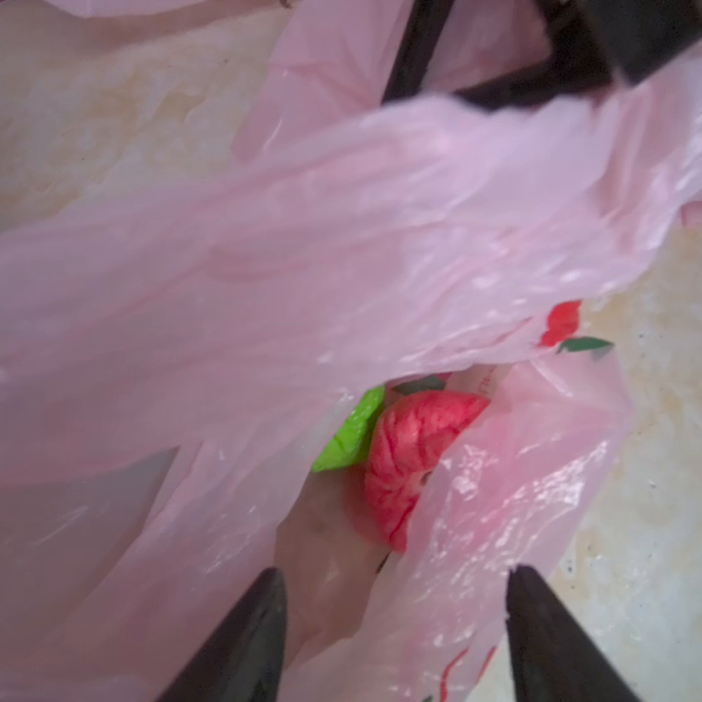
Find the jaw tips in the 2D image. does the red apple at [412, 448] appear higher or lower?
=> Higher.
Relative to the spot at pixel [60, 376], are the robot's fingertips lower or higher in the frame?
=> Lower.
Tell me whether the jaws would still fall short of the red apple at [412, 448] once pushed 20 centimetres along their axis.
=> No.
